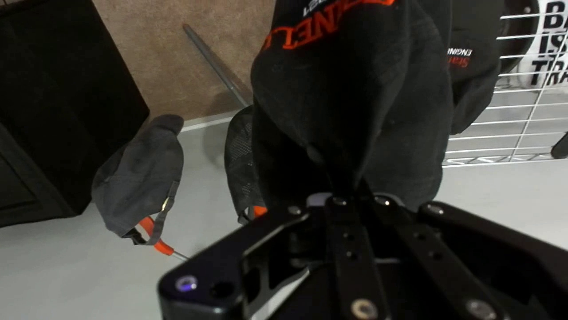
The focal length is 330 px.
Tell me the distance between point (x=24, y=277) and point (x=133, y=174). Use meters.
0.943m
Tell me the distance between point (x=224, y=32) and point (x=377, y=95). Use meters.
1.424m
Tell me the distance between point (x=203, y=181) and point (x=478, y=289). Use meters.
1.253m
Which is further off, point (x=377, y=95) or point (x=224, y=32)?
point (x=224, y=32)
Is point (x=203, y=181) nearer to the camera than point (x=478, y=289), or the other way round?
point (x=478, y=289)
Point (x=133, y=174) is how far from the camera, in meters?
0.519m
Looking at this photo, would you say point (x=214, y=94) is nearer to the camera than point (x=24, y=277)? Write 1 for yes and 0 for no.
0
